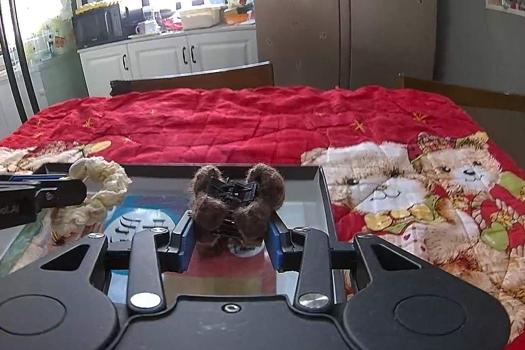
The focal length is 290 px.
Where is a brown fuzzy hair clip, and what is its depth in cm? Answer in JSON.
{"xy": [220, 222], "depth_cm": 12.7}
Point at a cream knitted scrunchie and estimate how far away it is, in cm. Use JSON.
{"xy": [69, 220], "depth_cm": 16.7}
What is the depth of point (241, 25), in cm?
166.0
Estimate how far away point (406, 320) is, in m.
0.04
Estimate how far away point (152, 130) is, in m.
0.44
